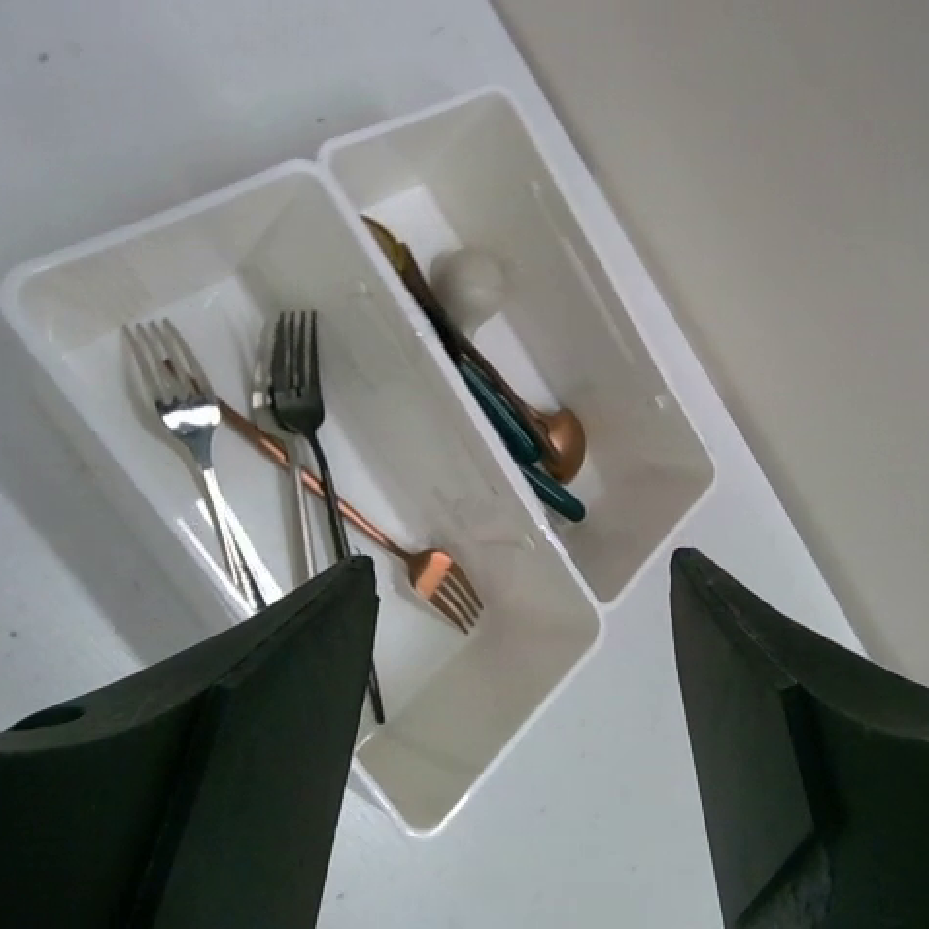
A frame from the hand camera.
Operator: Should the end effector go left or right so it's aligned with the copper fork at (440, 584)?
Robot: That's left.
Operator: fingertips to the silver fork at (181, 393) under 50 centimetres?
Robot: Yes
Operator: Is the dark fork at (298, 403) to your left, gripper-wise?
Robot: Yes
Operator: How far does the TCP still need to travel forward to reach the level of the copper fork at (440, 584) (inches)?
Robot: Roughly 5.6 inches.
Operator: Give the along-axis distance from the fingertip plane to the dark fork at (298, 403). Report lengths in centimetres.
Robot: It's 19.3 centimetres.
